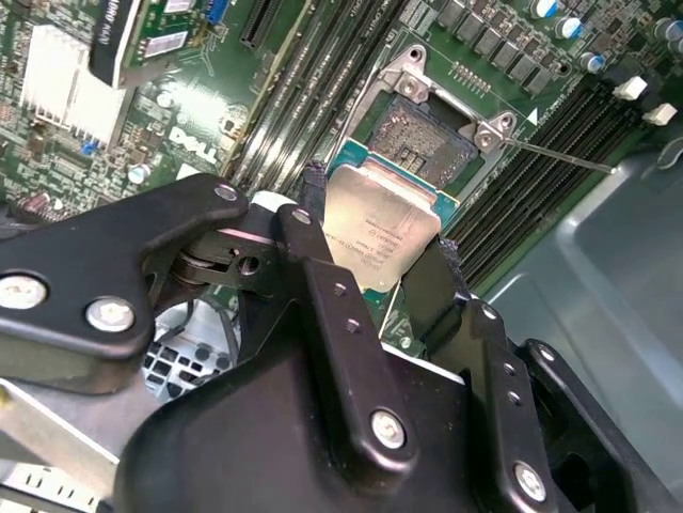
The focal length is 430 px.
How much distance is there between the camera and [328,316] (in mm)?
75

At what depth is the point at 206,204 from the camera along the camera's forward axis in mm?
96

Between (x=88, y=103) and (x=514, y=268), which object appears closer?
(x=88, y=103)

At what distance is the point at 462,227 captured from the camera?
0.779ft

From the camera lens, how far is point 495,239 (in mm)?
240

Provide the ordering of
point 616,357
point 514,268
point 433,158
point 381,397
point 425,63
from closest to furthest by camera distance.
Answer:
point 381,397
point 616,357
point 425,63
point 433,158
point 514,268

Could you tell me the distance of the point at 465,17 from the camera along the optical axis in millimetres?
183

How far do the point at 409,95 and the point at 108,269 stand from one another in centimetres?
16.8

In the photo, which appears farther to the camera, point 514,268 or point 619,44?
point 514,268

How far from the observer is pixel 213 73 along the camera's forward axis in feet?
0.667

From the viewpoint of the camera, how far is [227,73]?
20.3 cm

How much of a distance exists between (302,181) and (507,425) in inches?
3.50

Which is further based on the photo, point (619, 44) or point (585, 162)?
point (585, 162)

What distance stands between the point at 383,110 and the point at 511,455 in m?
0.173

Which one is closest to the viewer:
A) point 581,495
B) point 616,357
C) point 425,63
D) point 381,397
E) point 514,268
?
point 381,397

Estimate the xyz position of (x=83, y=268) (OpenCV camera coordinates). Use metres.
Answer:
(-0.039, 0.002, 0.065)

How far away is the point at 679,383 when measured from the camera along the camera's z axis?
5.71 inches

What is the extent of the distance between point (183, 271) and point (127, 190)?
0.167m

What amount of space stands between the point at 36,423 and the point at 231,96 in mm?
183

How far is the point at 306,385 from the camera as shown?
0.069 metres

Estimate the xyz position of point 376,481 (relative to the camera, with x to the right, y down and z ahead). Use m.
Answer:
(0.005, 0.031, 0.057)

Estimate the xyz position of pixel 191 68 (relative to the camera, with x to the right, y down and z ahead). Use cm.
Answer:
(-7.1, -8.9, 20.3)

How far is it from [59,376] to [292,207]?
0.221 feet
